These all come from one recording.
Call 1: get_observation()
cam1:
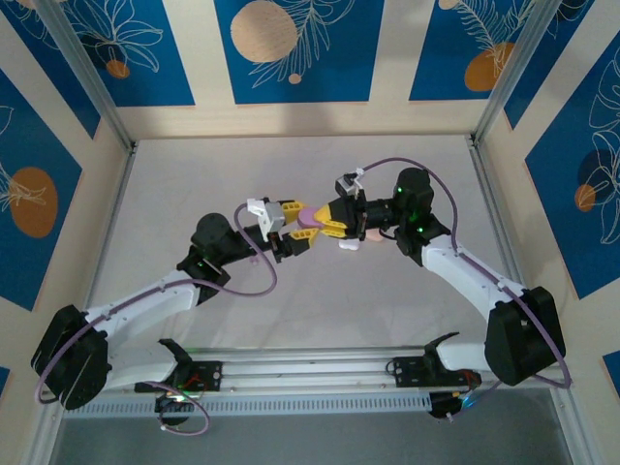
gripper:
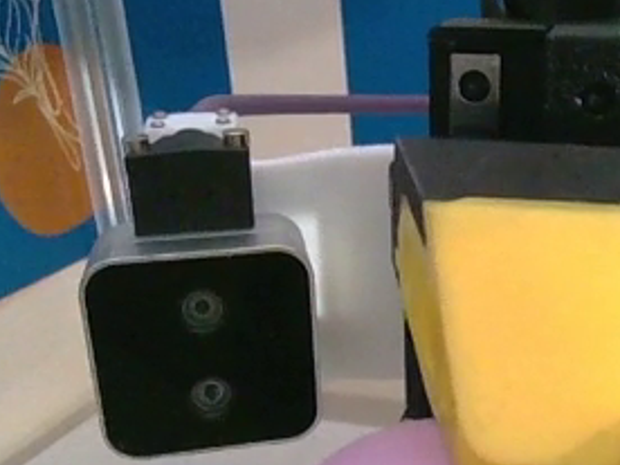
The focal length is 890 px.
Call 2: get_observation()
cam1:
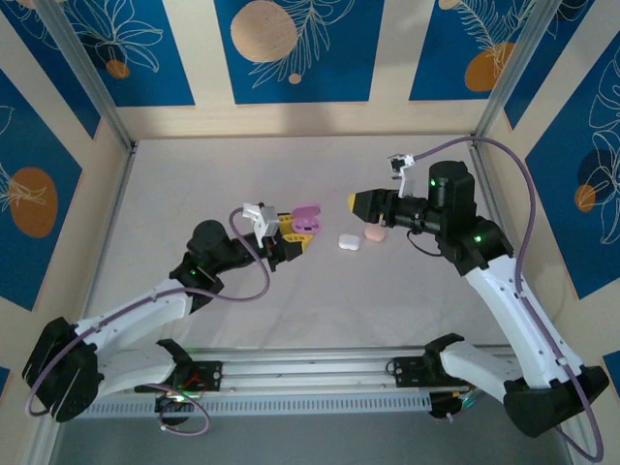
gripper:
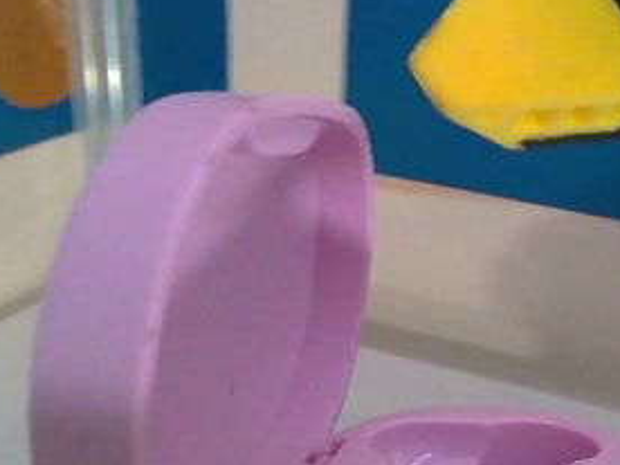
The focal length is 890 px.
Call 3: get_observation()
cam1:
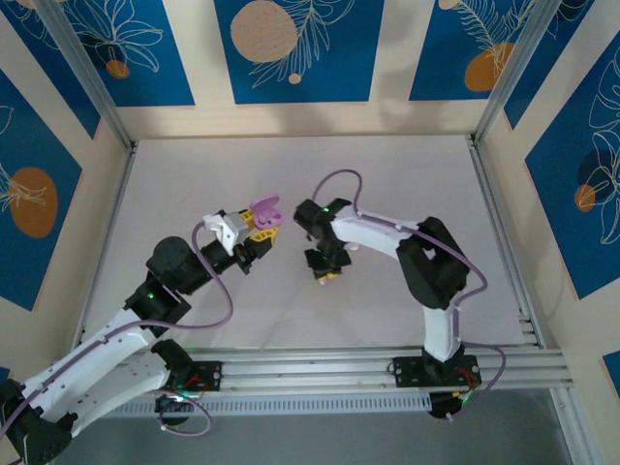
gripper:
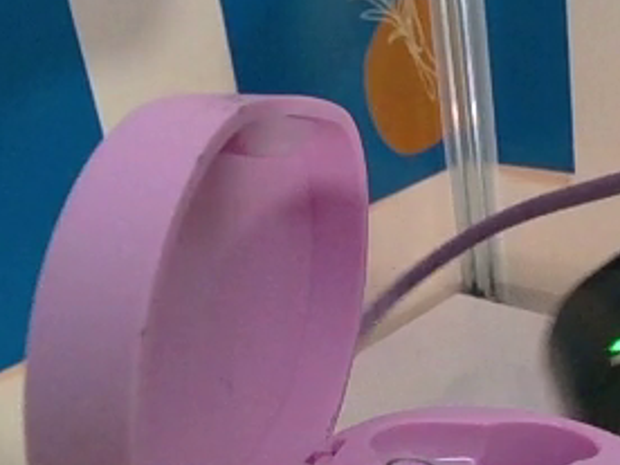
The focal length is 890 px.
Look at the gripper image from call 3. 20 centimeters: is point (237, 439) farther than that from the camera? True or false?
False.

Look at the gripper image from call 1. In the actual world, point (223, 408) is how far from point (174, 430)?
Roughly 1.0 centimeters.

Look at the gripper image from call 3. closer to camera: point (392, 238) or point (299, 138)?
Point (299, 138).

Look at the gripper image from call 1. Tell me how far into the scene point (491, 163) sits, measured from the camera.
Roughly 11.8 centimeters.

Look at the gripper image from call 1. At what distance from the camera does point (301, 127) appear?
Roughly 77.9 centimeters.

